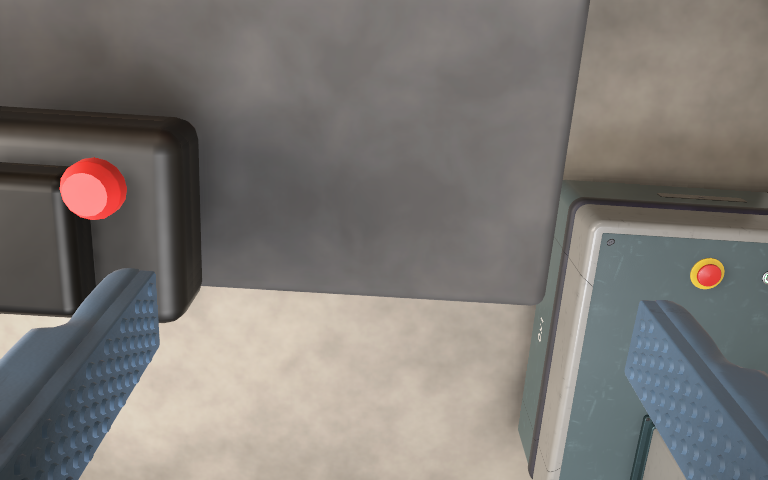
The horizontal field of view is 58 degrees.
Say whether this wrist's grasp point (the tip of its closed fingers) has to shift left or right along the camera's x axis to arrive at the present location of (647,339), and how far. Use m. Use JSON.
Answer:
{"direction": "right", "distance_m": 0.055}

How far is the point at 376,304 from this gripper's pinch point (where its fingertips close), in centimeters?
113.2

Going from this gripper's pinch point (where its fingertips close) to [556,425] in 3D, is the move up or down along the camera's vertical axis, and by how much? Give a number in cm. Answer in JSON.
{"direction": "down", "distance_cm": 27.0}

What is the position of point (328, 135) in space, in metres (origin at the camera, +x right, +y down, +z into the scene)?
(-0.028, -0.053, 0.349)

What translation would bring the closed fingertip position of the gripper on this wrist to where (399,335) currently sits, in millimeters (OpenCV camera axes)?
(26, 161, 1149)

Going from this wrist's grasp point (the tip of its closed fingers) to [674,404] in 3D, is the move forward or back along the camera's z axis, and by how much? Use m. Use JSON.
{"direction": "back", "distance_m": 0.024}

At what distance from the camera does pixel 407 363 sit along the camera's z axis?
4.369 ft

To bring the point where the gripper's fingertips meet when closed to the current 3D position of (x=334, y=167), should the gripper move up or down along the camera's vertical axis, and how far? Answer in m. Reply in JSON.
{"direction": "up", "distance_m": 0.056}

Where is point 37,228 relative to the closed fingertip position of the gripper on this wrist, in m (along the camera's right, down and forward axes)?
(-0.137, -0.024, 0.106)

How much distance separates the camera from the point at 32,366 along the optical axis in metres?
0.12

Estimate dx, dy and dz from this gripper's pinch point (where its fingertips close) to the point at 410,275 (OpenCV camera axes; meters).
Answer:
(0.011, 0.000, 0.211)

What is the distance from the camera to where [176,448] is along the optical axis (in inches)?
55.10

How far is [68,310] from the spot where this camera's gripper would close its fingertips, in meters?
0.18

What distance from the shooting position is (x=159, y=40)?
1.096 feet

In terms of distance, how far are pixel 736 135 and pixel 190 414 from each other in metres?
1.13

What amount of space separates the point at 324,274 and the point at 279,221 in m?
0.04

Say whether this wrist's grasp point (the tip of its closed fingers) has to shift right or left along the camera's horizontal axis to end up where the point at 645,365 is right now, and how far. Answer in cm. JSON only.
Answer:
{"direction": "right", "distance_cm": 5.5}

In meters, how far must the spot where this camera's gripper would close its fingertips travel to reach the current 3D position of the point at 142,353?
0.06

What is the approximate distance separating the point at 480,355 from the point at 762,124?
0.64 metres

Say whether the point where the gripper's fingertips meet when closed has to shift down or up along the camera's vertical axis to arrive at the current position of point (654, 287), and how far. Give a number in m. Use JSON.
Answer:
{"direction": "down", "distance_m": 0.049}
